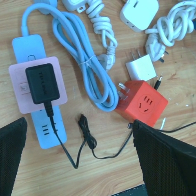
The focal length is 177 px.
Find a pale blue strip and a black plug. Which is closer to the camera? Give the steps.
Pale blue strip: pixel (27, 46), depth ≈ 25.8 cm
Black plug: pixel (42, 82), depth ≈ 16.5 cm
Compare the depths: 16.5 < 25.8
Closer: black plug
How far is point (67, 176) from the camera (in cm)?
31.7
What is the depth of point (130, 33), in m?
0.326
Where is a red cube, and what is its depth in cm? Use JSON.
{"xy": [142, 102], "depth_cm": 27.5}
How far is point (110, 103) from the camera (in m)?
0.289
